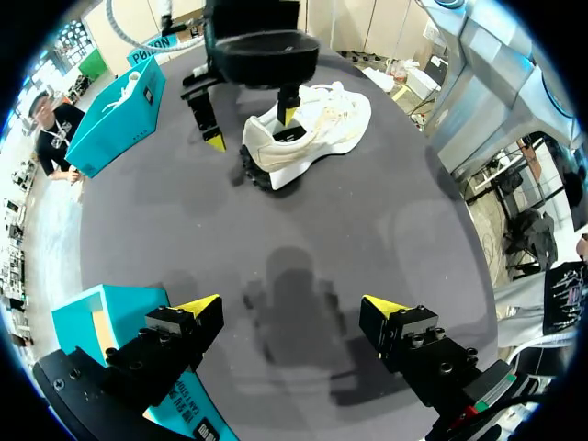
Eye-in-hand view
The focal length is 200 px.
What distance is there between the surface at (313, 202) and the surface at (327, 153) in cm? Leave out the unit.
9.5
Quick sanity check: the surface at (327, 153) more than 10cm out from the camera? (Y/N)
Y
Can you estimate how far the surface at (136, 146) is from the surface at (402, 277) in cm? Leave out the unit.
68.7
